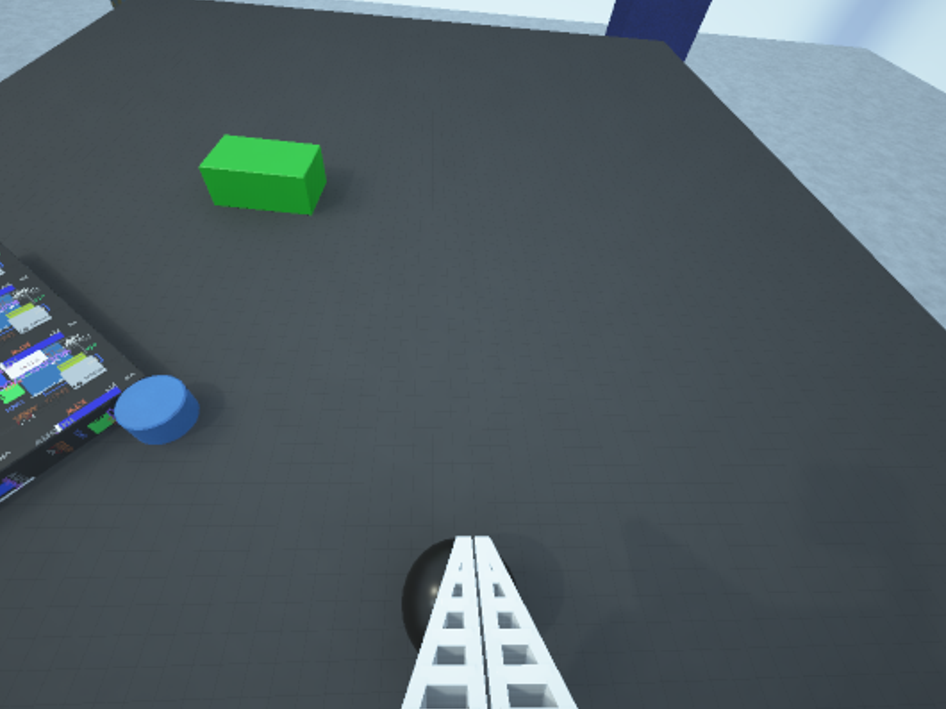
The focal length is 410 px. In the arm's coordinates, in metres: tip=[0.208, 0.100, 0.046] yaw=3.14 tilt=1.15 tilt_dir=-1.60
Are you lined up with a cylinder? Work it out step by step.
Cylinder: pixel (157, 409)
Where the gripper would land, going straight down: (452, 581)
Gap right in the picture ≈ -0.177 m
Gap up in the picture ≈ 0.099 m
Picture right, in the arm's axes = (cos(yaw), sin(yaw)) = (cos(3.14), sin(3.14)) = (-1.000, 0.002)
Picture up, in the arm's axes = (-sin(yaw), cos(yaw)) = (-0.002, -1.000)
Move = gap right · picture right + gap up · picture up = -0.177 · (-1.000, 0.002) + 0.099 · (-0.002, -1.000) = (0.177, -0.099) m
Goal = tip + move = (0.208, 0.100) + (0.177, -0.099) = (0.385, 0.001) m
Distance to move = √(0.177² + (-0.099)²) = 0.203 m
Lined up (within 0.02 m)? 0.203 ≥ 0.02, so no
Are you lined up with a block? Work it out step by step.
Block: pixel (265, 174)
Where the gripper would land, going straight down: (452, 581)
Gap right in the picture ≈ -0.169 m
Gap up in the picture ≈ 0.342 m
Picture right, in the arm's axes = (cos(yaw), sin(yaw)) = (cos(3.14), sin(3.14)) = (-1.000, 0.002)
Picture up, in the arm's axes = (-sin(yaw), cos(yaw)) = (-0.002, -1.000)
Move = gap right · picture right + gap up · picture up = -0.169 · (-1.000, 0.002) + 0.342 · (-0.002, -1.000) = (0.168, -0.342) m
Goal = tip + move = (0.208, 0.100) + (0.168, -0.342) = (0.376, -0.242) m
Distance to move = √(0.168² + (-0.342)²) = 0.381 m
Lined up (within 0.02 m)? 0.381 ≥ 0.02, so no
